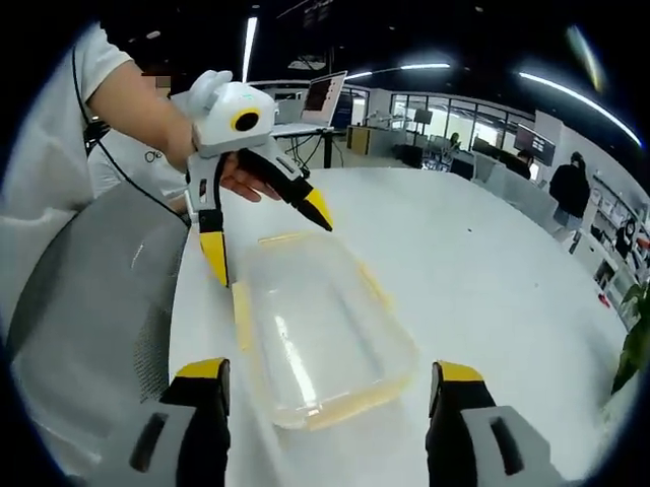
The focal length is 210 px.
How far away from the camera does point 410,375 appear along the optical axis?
17.4cm

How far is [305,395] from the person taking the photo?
0.508ft

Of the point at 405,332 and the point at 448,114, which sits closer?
the point at 405,332

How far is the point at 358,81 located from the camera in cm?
475.7

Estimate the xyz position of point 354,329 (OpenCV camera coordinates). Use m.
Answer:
(0.030, 0.074, 0.212)

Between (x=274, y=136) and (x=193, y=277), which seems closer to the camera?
(x=193, y=277)

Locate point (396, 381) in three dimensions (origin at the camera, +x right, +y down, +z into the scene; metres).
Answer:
(0.066, 0.116, 0.167)

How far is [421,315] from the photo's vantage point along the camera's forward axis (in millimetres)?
235

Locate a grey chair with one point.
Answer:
(92,294)

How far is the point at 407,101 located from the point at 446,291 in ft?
23.23

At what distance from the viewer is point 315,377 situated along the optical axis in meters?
0.17

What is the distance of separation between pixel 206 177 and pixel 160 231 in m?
0.23

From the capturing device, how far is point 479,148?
3.16 meters

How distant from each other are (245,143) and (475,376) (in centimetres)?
25.4

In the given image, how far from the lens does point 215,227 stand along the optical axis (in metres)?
0.17

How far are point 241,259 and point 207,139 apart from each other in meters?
0.19

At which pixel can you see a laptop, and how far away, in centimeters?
[325, 96], 67.2 centimeters

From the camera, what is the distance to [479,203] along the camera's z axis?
1.968 ft

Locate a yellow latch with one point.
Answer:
(241, 315)

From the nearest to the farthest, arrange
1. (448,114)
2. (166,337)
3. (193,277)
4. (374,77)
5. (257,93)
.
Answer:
(257,93) → (166,337) → (193,277) → (448,114) → (374,77)
